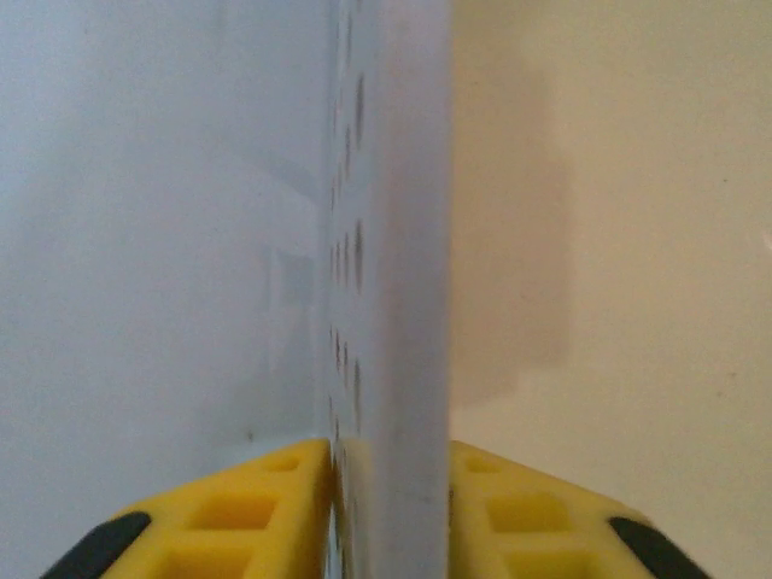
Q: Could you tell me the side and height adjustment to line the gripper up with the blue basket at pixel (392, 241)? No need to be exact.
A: right by 0 centimetres, then up by 5 centimetres
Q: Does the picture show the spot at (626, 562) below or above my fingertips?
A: below
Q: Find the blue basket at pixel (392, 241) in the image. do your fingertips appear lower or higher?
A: lower
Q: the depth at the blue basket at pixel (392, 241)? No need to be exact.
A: 5 centimetres
